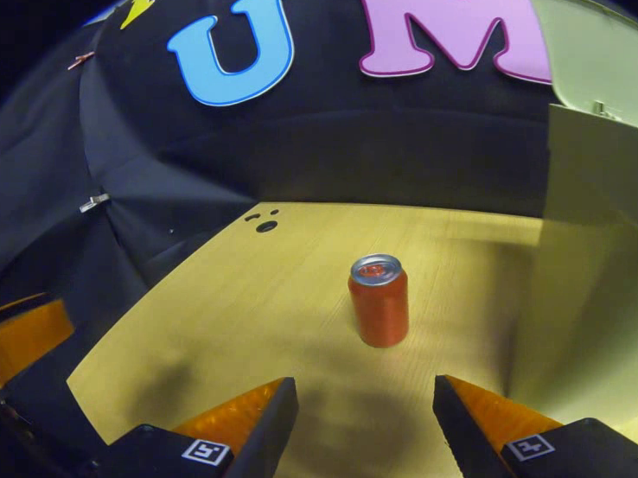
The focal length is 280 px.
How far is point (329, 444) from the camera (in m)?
0.237
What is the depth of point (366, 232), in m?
0.551
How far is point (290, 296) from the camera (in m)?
0.439
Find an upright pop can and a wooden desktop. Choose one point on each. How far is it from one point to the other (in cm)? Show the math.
Upright pop can: at (379, 300), depth ≈ 27.5 cm
Wooden desktop: at (222, 310), depth ≈ 44.5 cm
Offset across the image ≈ 27.0 cm
Depth offset = 44.5 - 27.5 = 17.0 cm
Total distance = √(offset across the image² + depth offset²) = √(27.0² + 17.0²) = 31.9 cm
